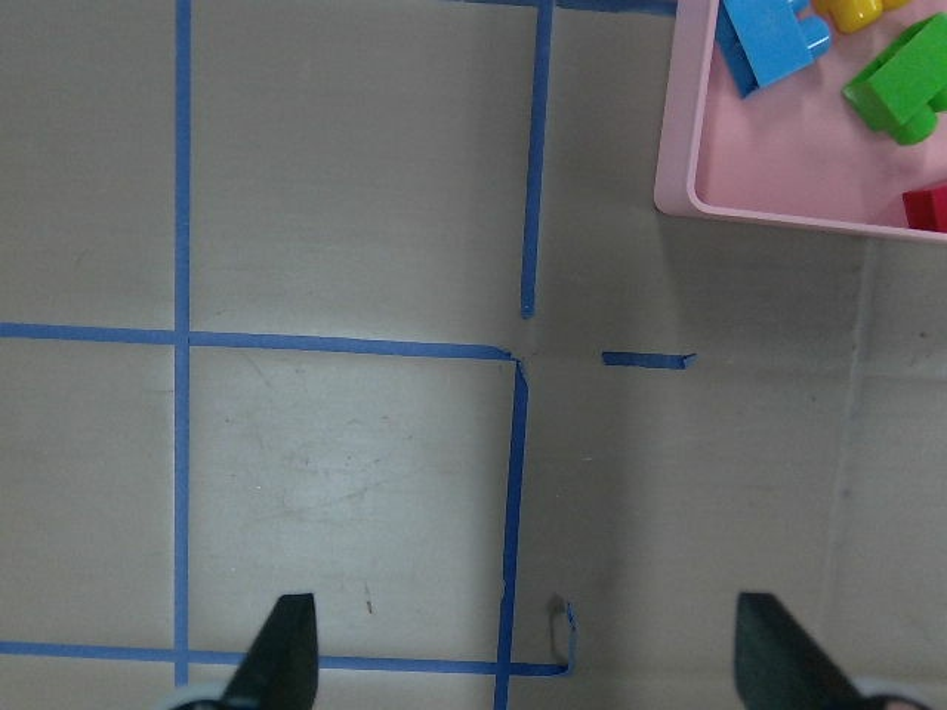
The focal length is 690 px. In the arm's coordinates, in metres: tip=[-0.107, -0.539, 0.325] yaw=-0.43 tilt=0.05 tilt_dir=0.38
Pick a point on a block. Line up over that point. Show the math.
Block: at (764, 43)
Spot straight below the gripper: (483, 401)
Error right in the image ≈ 0.180 m
Error up in the image ≈ 0.229 m
Image right, in the arm's axes = (cos(yaw), sin(yaw)) = (cos(-0.43), sin(-0.43)) = (0.909, -0.417)
Image up, in the arm's axes = (-sin(yaw), cos(yaw)) = (0.417, 0.909)
Move = error right · image right + error up · image up = 0.180 · (0.909, -0.417) + 0.229 · (0.417, 0.909) = (0.259, 0.133) m
Target = tip + move = (-0.107, -0.539) + (0.259, 0.133) = (0.152, -0.406) m
Length of the move = √(0.259² + 0.133²) = 0.291 m
Lined up before the move (within 0.02 m)? 0.291 ≥ 0.02, so no
